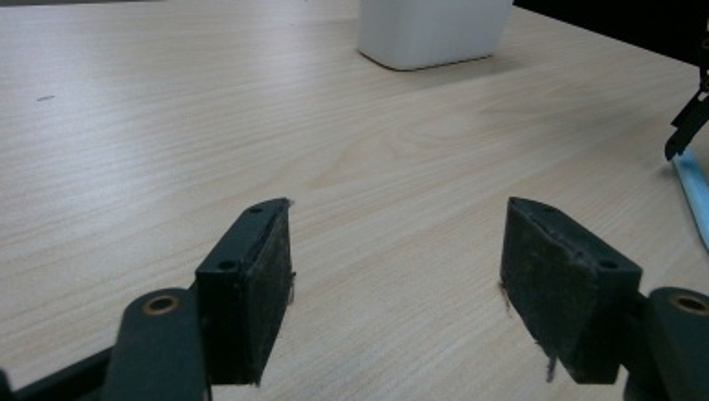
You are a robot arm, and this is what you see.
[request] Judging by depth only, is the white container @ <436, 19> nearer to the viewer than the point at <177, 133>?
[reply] Nope
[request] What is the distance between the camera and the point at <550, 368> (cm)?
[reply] 13.2
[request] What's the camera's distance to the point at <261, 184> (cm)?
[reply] 19.7
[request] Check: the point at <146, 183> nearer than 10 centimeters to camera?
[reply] Nope
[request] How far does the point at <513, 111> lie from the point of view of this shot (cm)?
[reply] 30.9
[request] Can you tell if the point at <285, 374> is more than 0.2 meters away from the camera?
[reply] Nope
